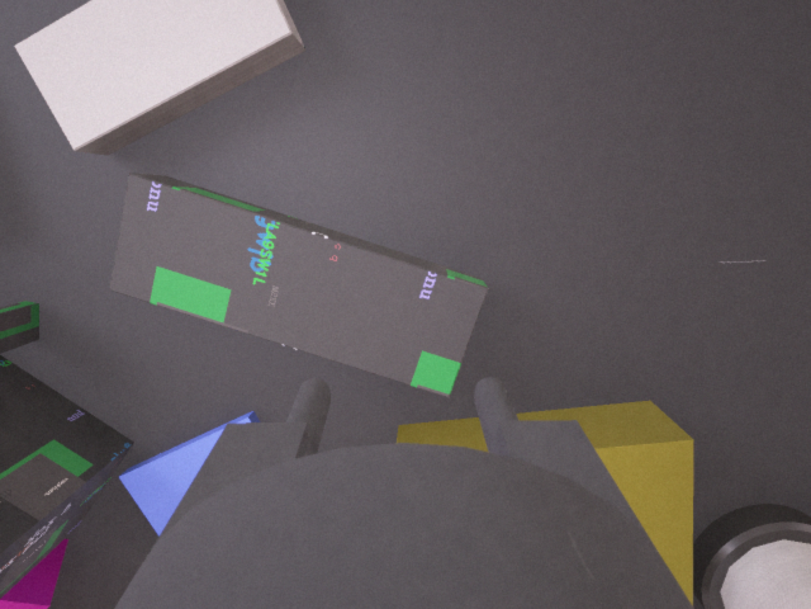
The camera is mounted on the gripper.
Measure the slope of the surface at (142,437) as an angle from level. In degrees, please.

about 0 degrees

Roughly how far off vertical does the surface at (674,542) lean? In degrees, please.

about 90 degrees

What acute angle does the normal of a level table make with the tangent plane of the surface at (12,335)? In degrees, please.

about 0 degrees

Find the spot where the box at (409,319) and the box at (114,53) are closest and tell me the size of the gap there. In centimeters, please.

about 2.4cm

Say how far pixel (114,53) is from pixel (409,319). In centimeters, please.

about 19.5cm

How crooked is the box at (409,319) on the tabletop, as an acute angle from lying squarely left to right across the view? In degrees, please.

about 18 degrees

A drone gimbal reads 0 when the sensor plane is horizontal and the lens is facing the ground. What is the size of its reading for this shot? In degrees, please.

about 13 degrees

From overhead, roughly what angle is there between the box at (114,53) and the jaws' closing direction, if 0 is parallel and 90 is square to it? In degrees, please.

about 24 degrees

